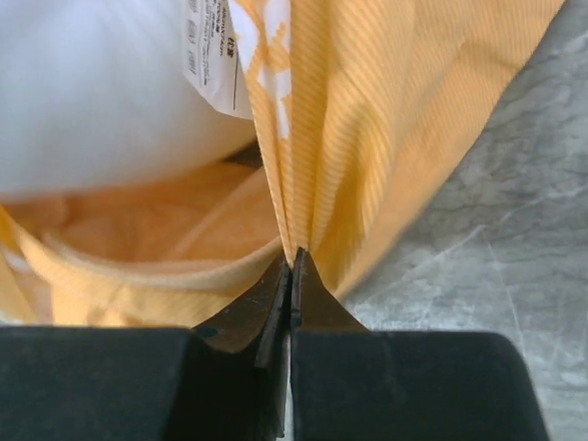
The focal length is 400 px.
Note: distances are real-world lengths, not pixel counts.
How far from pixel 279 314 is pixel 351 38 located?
0.085m

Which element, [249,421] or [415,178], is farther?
[415,178]

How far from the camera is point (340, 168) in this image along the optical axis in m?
0.136

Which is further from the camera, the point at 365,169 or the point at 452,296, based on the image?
the point at 452,296

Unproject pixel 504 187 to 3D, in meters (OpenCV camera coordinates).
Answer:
(0.110, -0.017, 0.201)

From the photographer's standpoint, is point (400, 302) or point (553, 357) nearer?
point (553, 357)

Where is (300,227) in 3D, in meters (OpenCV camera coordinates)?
(0.002, 0.002, 0.140)

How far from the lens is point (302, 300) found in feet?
0.316

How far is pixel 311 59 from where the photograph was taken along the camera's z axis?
0.122m

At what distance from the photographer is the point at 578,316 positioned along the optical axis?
0.587ft

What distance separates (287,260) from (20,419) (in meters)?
0.104

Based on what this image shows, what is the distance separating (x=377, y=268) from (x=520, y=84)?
128 millimetres

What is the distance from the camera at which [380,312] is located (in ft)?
0.786

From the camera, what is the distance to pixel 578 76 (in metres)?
0.183

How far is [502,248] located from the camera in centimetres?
20.0

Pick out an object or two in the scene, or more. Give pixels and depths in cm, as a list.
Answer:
- printed label (212, 44): 13.0 cm

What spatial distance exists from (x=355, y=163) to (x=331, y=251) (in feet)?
0.119

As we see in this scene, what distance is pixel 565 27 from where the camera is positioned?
18.7 centimetres
